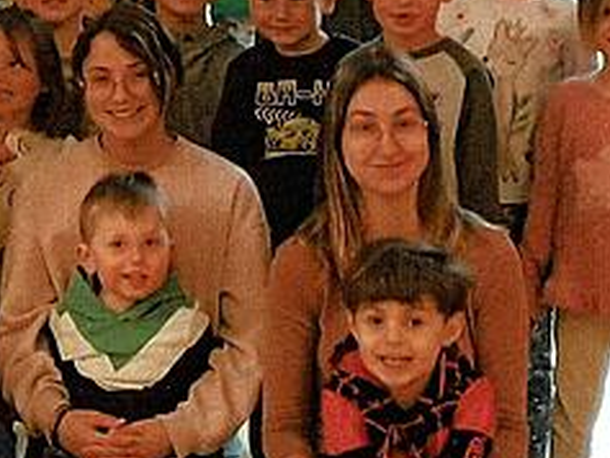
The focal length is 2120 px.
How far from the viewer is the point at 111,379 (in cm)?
315

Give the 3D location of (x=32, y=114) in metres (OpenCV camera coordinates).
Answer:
(-0.45, -0.19, 3.47)

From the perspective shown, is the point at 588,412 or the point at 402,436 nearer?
the point at 402,436

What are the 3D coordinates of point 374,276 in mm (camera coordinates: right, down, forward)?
(88, 60, 2698)

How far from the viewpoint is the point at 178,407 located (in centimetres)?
316

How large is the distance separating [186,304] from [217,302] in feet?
0.34

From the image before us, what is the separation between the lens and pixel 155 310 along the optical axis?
3.16m

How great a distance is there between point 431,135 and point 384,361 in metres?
0.35

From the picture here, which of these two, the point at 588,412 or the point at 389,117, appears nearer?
the point at 389,117

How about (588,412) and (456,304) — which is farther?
(588,412)

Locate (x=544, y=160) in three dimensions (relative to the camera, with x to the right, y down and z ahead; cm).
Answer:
(39, -11, 343)

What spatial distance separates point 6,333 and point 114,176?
12.8 inches

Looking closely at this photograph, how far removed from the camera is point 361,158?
9.27ft

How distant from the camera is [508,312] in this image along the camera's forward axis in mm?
2829

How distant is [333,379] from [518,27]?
111 centimetres

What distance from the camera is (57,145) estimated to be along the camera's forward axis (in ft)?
11.2

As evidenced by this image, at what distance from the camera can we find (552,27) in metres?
3.64

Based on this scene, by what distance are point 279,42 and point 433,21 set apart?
0.84 ft

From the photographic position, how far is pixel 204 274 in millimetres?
3269

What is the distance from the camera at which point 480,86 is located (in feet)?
11.2

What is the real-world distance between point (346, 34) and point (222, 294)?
0.82 m
